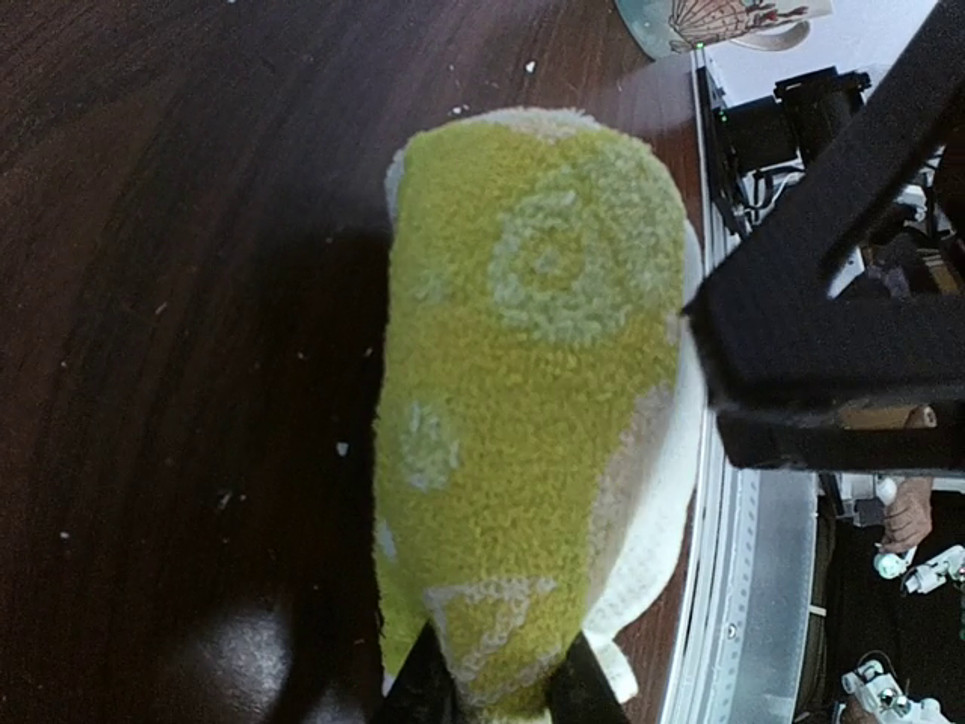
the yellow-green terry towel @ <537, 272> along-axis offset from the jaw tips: 0.7 cm.
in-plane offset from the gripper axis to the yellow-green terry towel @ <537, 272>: Right: 0.5 cm and up: 7.1 cm.
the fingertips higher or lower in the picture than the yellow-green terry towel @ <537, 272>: Lower.
